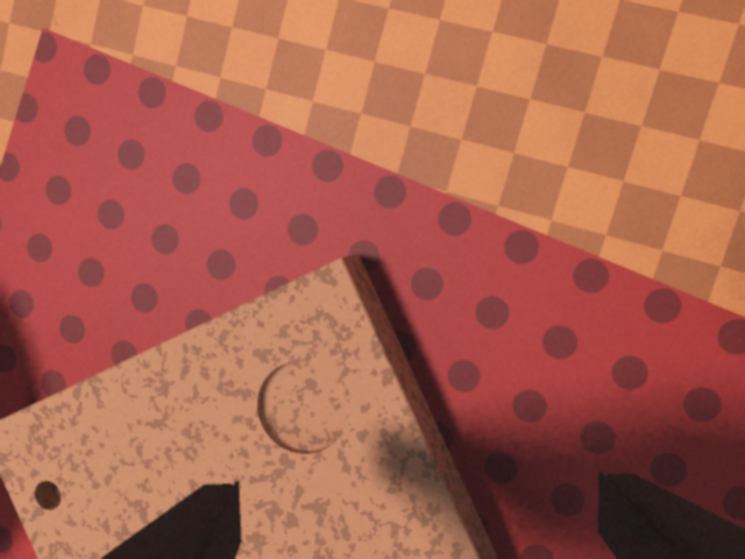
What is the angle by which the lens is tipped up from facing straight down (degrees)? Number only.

13

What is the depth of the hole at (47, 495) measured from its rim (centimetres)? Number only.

0.9

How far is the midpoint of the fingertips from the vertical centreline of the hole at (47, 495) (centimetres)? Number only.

13.7

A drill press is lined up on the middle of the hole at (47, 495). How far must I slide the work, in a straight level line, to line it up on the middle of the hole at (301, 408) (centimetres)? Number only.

9.7

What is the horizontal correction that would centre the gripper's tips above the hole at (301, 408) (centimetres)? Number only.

4.4

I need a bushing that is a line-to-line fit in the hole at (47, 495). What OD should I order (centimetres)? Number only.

1.0

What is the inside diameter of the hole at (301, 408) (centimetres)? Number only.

2.9

